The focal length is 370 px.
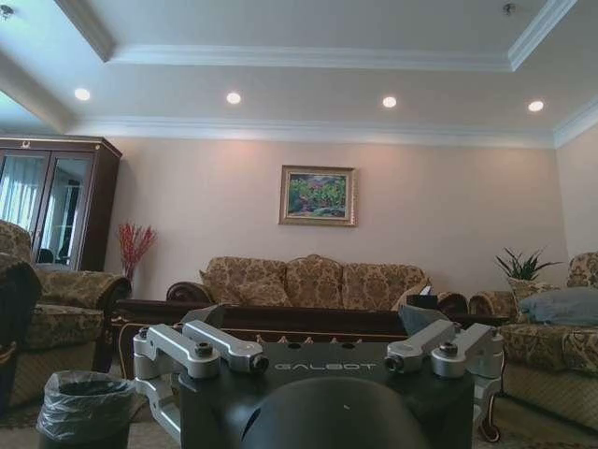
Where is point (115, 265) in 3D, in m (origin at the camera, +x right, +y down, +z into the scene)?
(-1.841, 0.389, 3.745)

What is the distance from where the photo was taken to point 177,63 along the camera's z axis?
3.10 m

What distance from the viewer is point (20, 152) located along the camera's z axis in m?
3.58

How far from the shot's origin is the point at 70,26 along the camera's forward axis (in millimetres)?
2750

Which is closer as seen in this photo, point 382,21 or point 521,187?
point 382,21

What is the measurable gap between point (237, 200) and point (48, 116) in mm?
2190

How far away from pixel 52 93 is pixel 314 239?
3030 mm

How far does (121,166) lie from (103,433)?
11.667ft

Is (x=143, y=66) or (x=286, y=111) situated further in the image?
(x=286, y=111)

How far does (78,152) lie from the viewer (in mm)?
3562

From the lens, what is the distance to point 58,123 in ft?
13.07

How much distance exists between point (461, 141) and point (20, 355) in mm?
4124

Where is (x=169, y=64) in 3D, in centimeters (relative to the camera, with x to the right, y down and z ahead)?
(-106.8, -139.8, 311.1)

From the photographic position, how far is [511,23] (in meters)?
2.69

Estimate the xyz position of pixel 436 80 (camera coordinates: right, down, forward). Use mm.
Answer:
(1263, -1299, 3220)

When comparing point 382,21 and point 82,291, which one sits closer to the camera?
point 82,291

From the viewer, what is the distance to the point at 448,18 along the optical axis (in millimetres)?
2663

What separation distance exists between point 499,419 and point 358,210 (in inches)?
92.53

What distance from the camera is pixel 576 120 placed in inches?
143.19

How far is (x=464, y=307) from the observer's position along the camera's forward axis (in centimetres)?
265.9

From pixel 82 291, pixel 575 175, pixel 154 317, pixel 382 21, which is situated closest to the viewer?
pixel 154 317

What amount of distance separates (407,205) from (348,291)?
1181 millimetres

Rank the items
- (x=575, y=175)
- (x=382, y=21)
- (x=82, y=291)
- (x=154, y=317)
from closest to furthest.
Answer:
1. (x=154, y=317)
2. (x=82, y=291)
3. (x=382, y=21)
4. (x=575, y=175)
